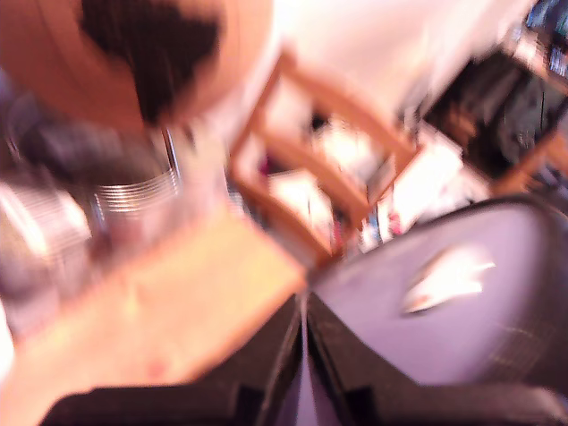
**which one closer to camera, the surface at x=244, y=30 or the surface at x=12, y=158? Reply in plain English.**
Comparing the surface at x=244, y=30 with the surface at x=12, y=158, the nearer to the camera is the surface at x=244, y=30.

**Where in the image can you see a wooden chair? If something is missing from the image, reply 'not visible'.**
x=310, y=169

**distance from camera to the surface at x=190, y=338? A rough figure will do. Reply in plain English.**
In camera coordinates, the surface at x=190, y=338 has a depth of 49 cm.

